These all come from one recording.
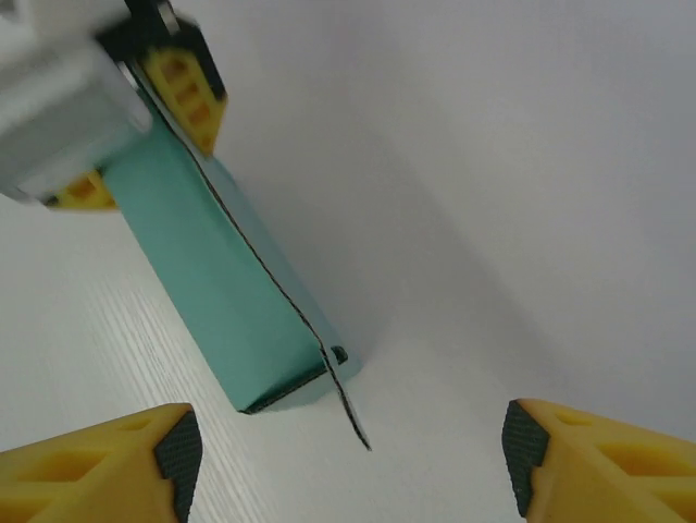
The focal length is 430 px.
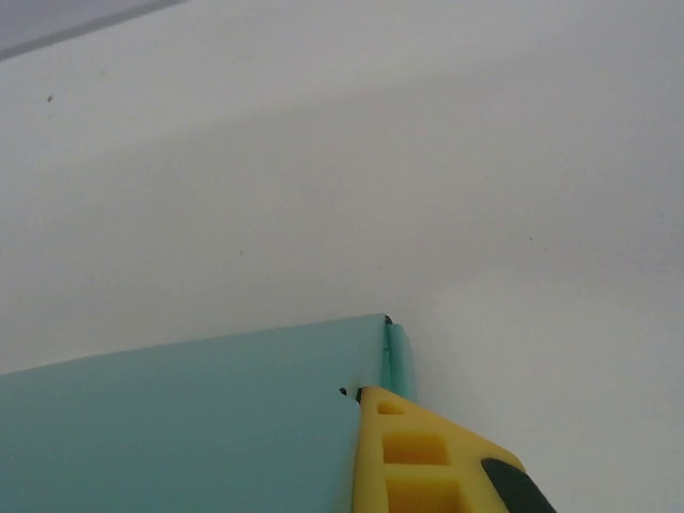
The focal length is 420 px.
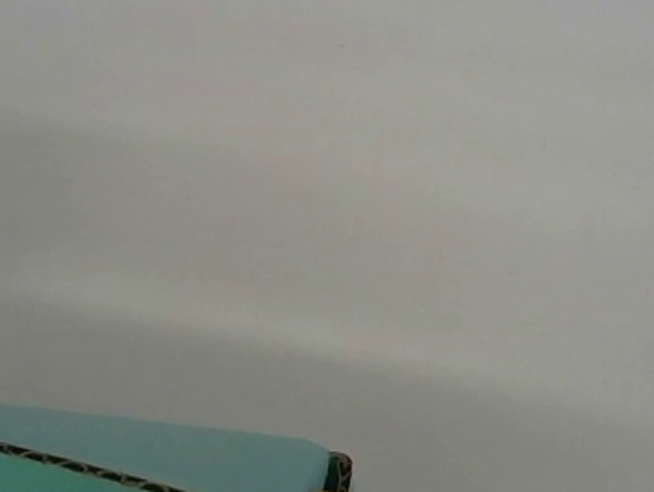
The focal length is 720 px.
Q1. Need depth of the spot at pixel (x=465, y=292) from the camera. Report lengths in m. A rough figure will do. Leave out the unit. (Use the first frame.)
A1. 0.25

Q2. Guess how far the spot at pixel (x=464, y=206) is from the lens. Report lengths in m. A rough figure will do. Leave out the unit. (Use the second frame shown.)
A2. 0.21

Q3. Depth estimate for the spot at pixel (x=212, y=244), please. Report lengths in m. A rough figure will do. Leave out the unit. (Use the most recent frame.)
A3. 0.27

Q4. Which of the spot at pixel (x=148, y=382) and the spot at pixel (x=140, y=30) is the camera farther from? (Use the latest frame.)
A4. spot at pixel (x=140, y=30)

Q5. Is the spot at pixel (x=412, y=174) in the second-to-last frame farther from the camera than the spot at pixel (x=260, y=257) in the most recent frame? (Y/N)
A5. N

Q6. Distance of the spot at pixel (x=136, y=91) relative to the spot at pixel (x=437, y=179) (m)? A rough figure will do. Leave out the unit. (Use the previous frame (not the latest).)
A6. 0.22

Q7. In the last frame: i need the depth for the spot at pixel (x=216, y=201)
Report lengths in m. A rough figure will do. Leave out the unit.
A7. 0.29

